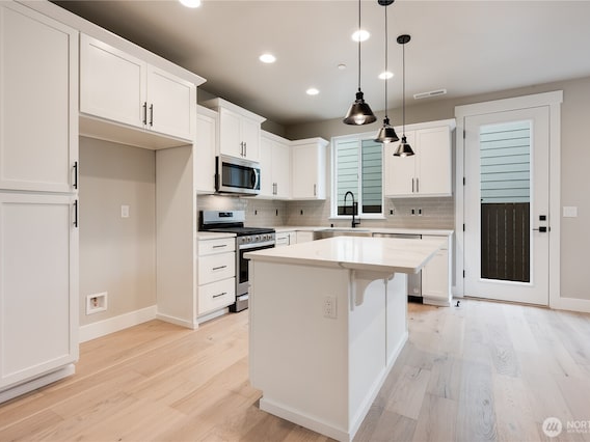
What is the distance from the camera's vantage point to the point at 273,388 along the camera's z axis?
1838 millimetres

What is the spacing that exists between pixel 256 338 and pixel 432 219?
3.50 m

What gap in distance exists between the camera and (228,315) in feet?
11.9

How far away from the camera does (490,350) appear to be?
2635 millimetres

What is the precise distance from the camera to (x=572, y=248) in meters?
3.71

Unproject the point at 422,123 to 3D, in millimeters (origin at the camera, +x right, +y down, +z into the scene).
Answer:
(1704, -1300, 4247)

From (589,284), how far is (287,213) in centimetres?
425

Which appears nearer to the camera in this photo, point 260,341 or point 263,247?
point 260,341

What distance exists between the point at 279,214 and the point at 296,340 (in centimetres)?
395

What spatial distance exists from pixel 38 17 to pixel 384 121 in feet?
8.08

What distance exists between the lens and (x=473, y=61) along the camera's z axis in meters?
3.28

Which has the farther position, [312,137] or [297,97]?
[312,137]

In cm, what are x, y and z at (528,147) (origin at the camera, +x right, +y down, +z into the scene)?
(292, -92, 393)

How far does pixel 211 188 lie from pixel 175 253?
32.9 inches

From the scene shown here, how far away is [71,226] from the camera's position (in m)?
2.24

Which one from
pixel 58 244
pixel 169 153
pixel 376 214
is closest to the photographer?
pixel 58 244

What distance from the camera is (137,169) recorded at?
11.0 feet

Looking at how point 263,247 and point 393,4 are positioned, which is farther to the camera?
point 263,247

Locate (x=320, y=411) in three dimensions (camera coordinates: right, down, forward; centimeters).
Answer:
(13, 100, 168)

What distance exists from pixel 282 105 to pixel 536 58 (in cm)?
307

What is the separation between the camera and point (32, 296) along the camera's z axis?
206 cm

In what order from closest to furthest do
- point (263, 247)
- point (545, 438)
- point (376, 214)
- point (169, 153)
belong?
point (545, 438), point (169, 153), point (263, 247), point (376, 214)

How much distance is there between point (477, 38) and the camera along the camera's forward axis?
2851 mm
